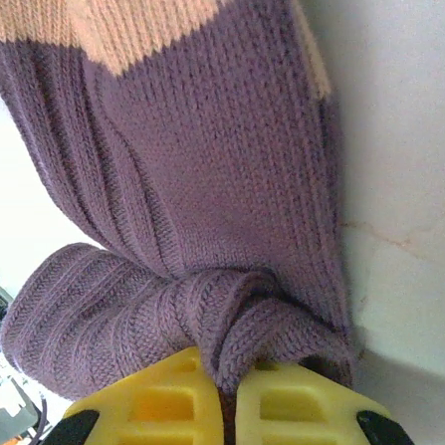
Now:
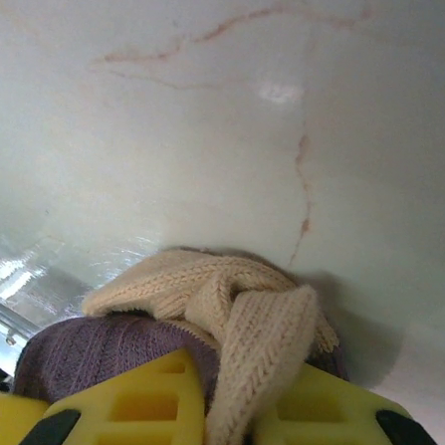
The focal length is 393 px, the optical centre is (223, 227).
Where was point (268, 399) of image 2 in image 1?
on the gripper
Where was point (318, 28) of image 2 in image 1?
[379, 241]
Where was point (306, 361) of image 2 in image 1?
on the gripper
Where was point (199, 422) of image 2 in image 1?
on the gripper
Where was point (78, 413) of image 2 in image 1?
on the gripper
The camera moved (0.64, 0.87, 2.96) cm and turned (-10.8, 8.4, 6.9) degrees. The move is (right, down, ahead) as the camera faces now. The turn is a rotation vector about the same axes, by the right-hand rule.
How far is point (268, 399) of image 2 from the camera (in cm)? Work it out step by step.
In image 1: it moves with the camera, so can't triangulate
Depth ≈ 6.5 cm
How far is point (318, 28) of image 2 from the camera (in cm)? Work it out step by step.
In image 1: (379, 241)
Lens distortion: small
Corrected for the turn = (379, 241) rotated by (10.8, -8.4, -6.9) degrees = (313, 153)
Disparity in y = 153 - 28 = 125 px
Pixels from centre = 153 - 227 = -74 px
Depth = (focal length * move down - pixels from centre * move ahead) / disparity = (393 * 0.87 - (-74) * 2.96) / 125 = (341.91 - (-219.04)) / 125 = 560.95 / 125 = 4.5 cm
